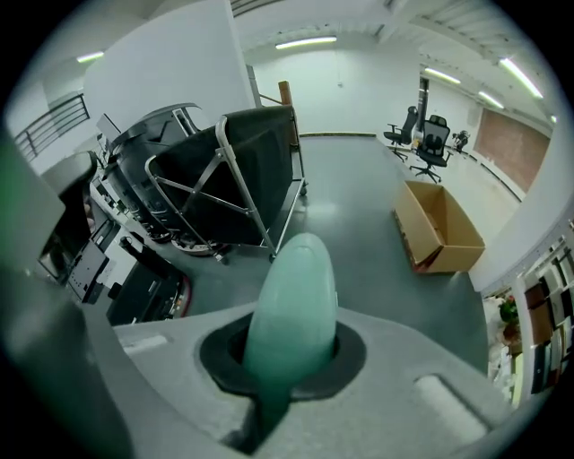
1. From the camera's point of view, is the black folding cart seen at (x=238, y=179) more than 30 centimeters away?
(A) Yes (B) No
A
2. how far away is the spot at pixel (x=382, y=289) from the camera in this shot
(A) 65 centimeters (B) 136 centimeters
A
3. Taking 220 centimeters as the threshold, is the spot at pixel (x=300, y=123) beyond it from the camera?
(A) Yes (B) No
A
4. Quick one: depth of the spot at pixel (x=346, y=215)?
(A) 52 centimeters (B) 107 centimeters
B
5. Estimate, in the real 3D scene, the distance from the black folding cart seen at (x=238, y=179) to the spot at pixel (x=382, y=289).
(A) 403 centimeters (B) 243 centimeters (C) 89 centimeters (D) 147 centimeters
C
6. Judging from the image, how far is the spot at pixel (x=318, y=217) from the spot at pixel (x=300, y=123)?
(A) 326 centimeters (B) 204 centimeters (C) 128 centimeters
A
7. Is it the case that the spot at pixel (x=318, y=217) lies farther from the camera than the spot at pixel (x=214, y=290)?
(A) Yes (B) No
A
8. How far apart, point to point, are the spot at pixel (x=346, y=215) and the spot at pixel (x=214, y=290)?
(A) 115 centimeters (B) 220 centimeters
A
